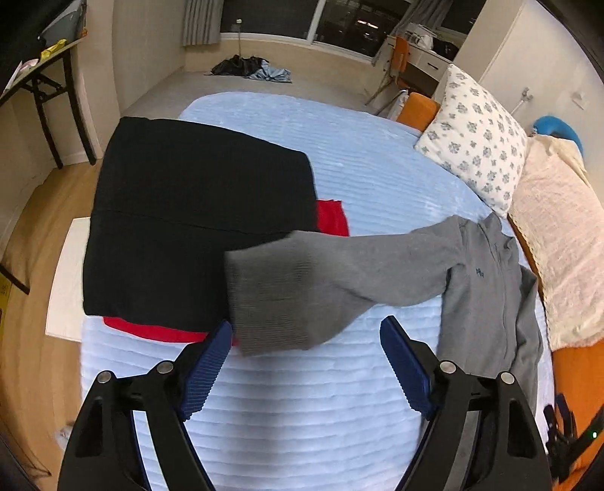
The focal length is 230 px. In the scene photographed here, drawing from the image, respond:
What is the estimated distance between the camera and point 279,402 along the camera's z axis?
246 mm

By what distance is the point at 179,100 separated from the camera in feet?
4.202

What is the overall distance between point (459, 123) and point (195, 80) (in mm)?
2087

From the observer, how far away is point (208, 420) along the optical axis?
210 mm

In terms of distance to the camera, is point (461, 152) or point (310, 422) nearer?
point (310, 422)

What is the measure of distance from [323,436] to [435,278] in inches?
12.58

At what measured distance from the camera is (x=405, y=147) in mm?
569

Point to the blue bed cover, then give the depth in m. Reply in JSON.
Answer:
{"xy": [302, 416], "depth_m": 0.244}

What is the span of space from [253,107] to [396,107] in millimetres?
1014

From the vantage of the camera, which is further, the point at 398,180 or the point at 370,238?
the point at 398,180

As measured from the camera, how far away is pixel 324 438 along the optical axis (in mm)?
235

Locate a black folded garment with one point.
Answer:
(196, 212)

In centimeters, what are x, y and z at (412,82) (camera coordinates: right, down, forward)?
(73.9, -119.8, 112.1)

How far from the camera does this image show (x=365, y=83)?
1766 mm

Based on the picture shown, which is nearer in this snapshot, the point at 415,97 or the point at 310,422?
the point at 310,422

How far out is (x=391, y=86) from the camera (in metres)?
1.409

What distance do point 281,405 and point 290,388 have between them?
25 millimetres

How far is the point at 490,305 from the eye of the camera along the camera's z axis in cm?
40.0

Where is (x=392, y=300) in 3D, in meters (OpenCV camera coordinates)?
(0.130, 0.062, 0.323)
